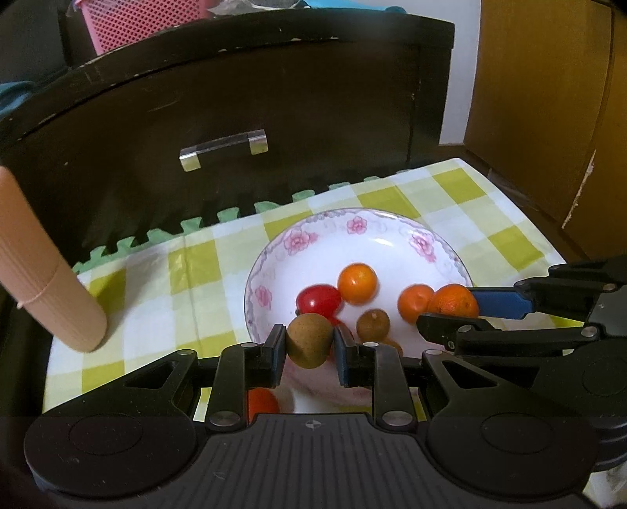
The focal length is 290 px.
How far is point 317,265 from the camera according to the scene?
0.267 m

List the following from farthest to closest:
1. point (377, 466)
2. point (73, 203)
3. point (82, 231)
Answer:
1. point (82, 231)
2. point (73, 203)
3. point (377, 466)

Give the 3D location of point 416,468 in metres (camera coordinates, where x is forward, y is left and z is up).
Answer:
(0.044, -0.020, -0.039)

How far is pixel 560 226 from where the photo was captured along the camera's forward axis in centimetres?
54.1

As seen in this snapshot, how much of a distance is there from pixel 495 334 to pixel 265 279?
181 millimetres

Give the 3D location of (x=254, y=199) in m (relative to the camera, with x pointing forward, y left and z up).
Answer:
(0.340, 0.070, 0.078)

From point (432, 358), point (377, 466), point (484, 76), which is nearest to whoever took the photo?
point (377, 466)

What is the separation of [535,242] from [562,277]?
0.197 m

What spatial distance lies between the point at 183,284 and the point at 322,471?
0.262 meters

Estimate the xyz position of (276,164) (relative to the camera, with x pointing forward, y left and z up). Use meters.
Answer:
(0.316, 0.041, 0.114)

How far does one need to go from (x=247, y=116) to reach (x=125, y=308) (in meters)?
0.231

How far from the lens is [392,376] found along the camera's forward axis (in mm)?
81

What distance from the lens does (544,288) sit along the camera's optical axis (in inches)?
4.88

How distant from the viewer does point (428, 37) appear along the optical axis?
234 millimetres

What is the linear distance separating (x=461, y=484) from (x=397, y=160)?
37.4 cm

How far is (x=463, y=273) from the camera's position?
223 millimetres

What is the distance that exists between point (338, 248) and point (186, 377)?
212 mm

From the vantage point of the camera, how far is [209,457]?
4.7 centimetres

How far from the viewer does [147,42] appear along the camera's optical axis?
0.569ft

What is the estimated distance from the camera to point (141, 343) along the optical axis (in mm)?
230

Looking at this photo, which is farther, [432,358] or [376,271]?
[376,271]

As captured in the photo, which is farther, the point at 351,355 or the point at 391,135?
the point at 391,135
